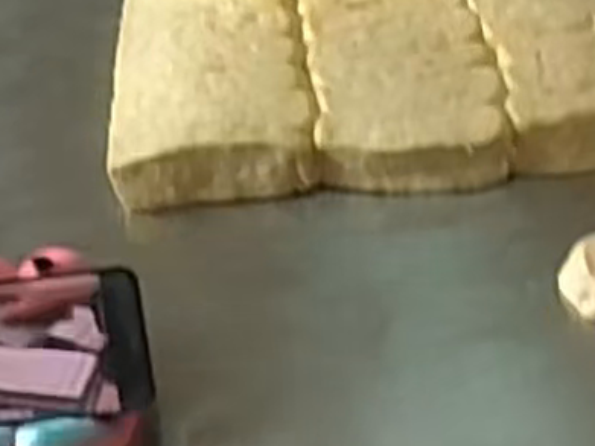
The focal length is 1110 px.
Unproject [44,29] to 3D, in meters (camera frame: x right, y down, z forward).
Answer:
(-0.199, -0.153, 0.885)

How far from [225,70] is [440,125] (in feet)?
0.500

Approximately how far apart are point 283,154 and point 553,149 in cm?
16.9

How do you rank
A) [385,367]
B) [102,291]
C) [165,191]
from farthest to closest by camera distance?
[165,191] → [385,367] → [102,291]

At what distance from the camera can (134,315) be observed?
572mm

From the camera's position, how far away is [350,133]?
698 millimetres

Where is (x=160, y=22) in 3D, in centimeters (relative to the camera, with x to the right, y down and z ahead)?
(-9.8, -14.4, 79.6)

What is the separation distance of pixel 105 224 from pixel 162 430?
0.169m

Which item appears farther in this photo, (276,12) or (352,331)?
(276,12)

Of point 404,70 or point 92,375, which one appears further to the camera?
point 404,70

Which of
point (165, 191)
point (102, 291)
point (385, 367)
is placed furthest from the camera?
point (165, 191)

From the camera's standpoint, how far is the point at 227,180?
711 mm

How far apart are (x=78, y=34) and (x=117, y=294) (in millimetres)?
360

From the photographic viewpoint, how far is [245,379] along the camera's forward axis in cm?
63.5

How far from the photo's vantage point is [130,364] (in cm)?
57.1

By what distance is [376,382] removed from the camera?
0.630 m

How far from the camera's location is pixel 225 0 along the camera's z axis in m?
0.792

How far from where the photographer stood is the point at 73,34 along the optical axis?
0.872m

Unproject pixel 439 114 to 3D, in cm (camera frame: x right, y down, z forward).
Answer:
(8.9, -6.8, 69.8)

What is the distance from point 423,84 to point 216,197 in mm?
152

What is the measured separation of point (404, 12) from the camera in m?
0.765

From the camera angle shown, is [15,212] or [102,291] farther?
[15,212]

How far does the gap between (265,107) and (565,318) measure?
23.2cm
